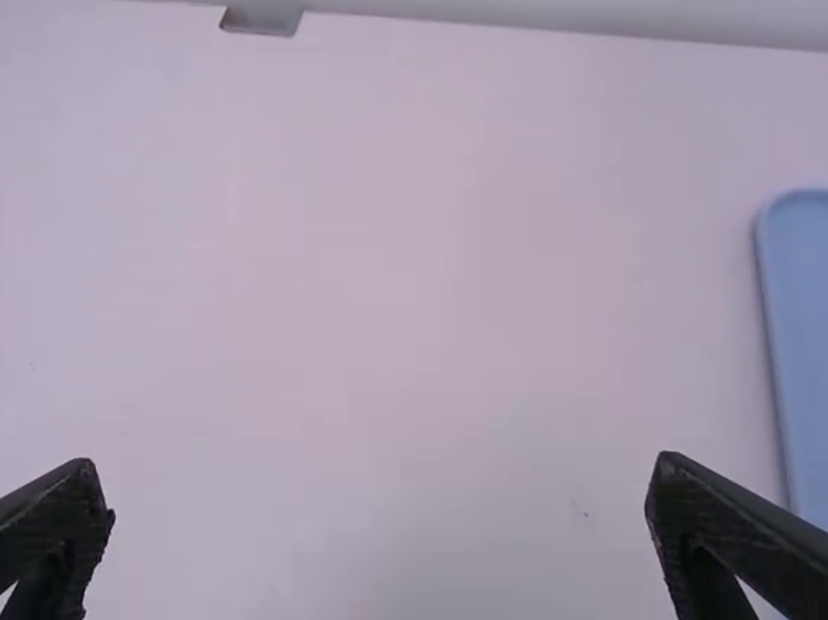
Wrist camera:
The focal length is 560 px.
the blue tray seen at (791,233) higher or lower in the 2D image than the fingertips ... higher
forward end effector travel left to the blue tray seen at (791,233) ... 243 millimeters
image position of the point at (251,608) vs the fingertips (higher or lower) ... lower
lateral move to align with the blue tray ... right: 249 millimeters
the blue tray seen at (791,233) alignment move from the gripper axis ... right: 249 millimeters, down: 45 millimeters
